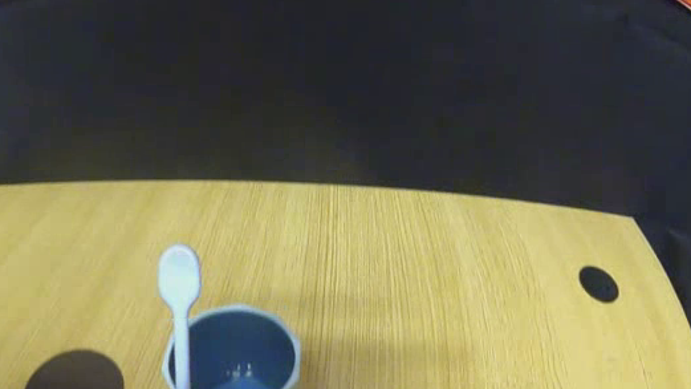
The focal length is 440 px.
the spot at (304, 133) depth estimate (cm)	48
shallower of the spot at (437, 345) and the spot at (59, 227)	spot at (437, 345)
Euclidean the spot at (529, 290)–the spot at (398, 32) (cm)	30
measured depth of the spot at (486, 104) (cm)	44
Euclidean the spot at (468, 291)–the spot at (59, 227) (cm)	49
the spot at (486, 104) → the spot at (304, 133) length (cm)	21
